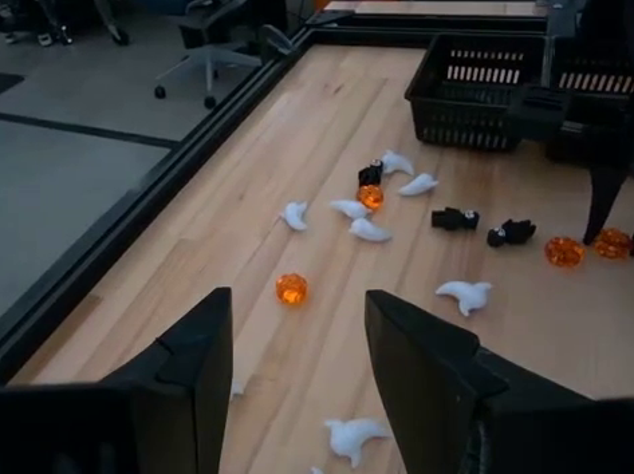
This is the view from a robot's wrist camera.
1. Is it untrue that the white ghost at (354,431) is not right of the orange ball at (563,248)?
No.
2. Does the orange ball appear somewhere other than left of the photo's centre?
Yes.
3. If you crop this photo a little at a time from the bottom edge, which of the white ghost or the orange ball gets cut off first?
The white ghost.
